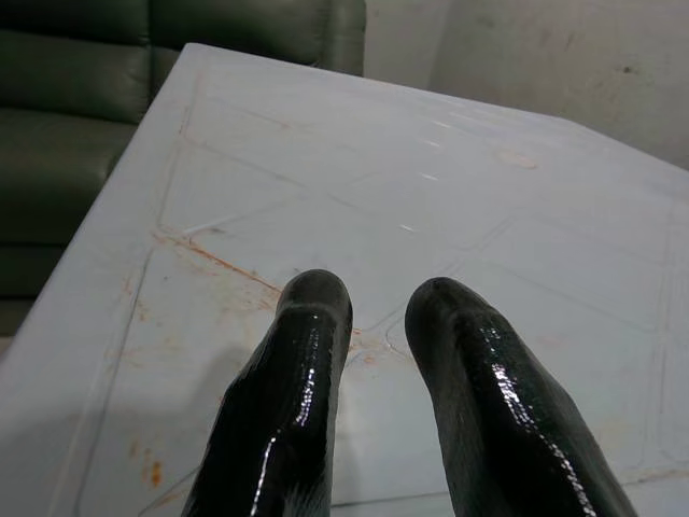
1. From the camera's point of view, which is nearer: the spot at (x=104, y=458) or the spot at (x=630, y=371)? Tell me briefly.
Should be the spot at (x=104, y=458).
2. Camera-to-spot at (x=651, y=431) range? Tell me briefly.
Estimated at 17.4 cm.
3. Determine the additional camera distance of the spot at (x=172, y=144) over the spot at (x=506, y=330). Tell me briefly.
By about 24.6 cm.
4. Estimate how far from the lens the spot at (x=474, y=330) is. Tell me briefly.
I'd say 7.4 cm.
5. the depth at the spot at (x=376, y=253)? Tell me briefly.
The spot at (x=376, y=253) sits about 24.7 cm away.
6. Between the spot at (x=630, y=371) and the spot at (x=104, y=458), how far is it? Tell me briefly.
Roughly 21.6 cm in a straight line.
